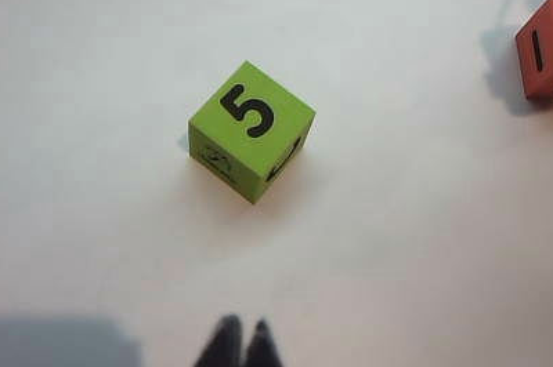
Measured along the approach axis, the fingertips are short of the green cube at (252, 130) by 22.2 cm.
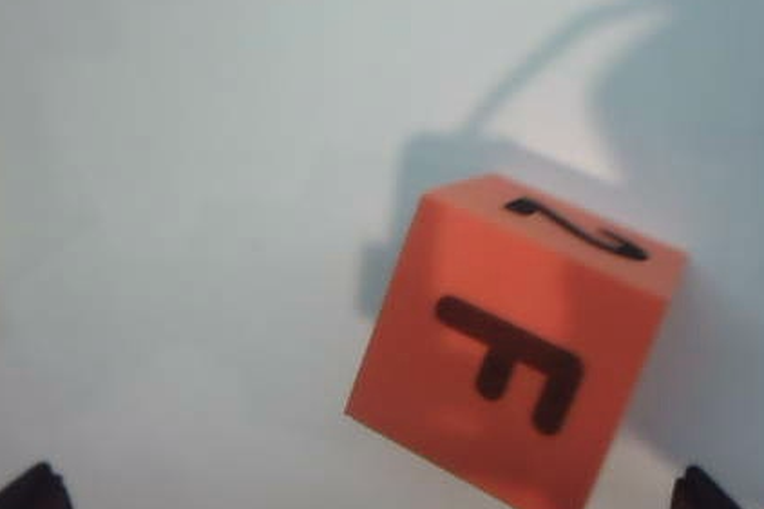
Measured along the approach axis, the fingertips are short of the orange-red cube by 5.3 cm.
